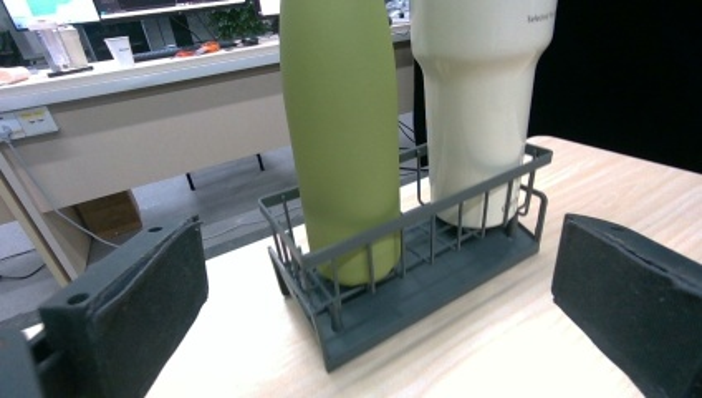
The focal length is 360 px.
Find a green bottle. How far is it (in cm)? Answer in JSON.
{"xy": [336, 53], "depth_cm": 17.9}
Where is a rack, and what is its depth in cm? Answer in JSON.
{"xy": [454, 257], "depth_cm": 32.0}
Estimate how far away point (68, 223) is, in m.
1.427
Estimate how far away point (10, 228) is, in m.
1.807
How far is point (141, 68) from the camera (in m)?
1.221
